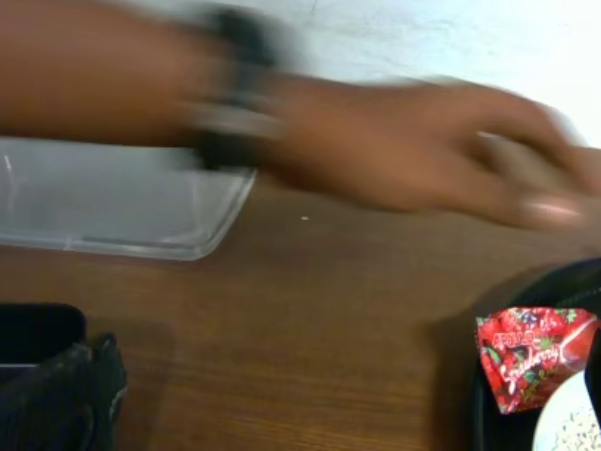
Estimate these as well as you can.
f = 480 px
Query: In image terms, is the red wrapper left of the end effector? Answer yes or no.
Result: No.
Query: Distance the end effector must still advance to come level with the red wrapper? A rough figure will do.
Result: 16 cm.
